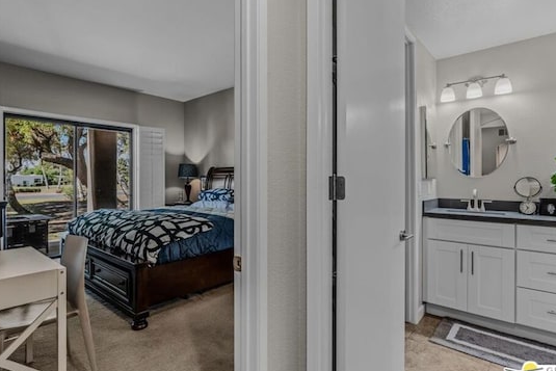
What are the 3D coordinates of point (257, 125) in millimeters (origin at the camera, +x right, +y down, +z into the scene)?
(-75, -215, 1146)

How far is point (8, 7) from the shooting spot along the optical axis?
2720 mm

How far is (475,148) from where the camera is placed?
3078mm

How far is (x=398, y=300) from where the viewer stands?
70.3 inches

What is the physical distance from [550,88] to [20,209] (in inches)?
244

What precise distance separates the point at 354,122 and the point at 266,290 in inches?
29.4

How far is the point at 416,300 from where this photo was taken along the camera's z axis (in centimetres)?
267

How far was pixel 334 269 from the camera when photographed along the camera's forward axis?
4.35 ft

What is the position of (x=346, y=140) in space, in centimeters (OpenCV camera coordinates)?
(27, -18, 128)

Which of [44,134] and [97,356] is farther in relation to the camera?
[44,134]

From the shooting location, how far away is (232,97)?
5307mm

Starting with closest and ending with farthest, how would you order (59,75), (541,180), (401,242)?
(401,242) < (541,180) < (59,75)

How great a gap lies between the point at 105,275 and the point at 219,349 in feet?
4.45

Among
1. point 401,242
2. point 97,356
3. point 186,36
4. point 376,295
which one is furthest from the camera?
point 186,36

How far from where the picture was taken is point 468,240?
263cm

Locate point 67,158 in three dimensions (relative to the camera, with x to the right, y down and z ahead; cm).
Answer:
(-324, -42, 486)

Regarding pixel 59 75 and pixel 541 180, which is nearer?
pixel 541 180

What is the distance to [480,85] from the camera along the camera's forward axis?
301 centimetres

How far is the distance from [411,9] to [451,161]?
153cm

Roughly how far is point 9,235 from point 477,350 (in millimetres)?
5113

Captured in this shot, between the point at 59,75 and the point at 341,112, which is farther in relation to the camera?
the point at 59,75

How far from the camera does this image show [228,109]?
5357 millimetres

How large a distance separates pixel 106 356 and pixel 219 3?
285 cm
